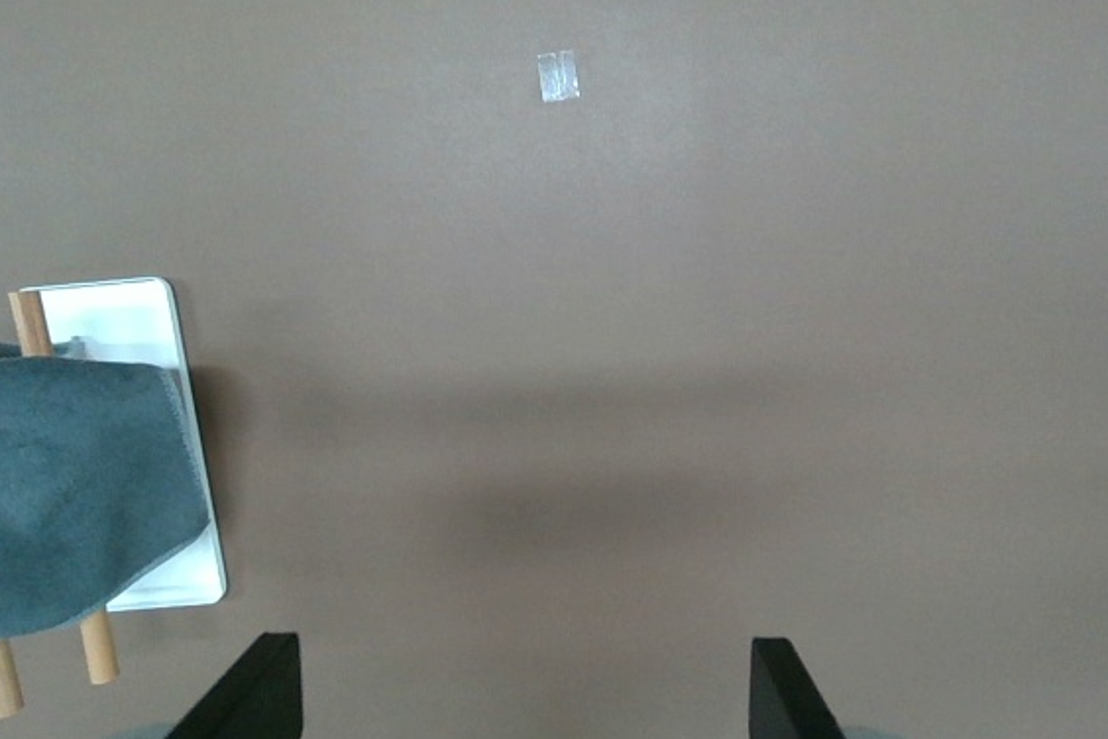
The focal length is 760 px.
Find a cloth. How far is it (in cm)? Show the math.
Location: (71, 482)
Edges: (75, 360), (75, 620)
Size in pixels = 620 − 360 = 260 px
True size ≈ 15.7 cm
Distance from the camera = focal length × true size ÷ size in pixels = 760 × 15.7 ÷ 260 = 45.9 cm
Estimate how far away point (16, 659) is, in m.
0.577
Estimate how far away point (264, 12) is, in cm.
49.0
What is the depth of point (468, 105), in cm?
49.9
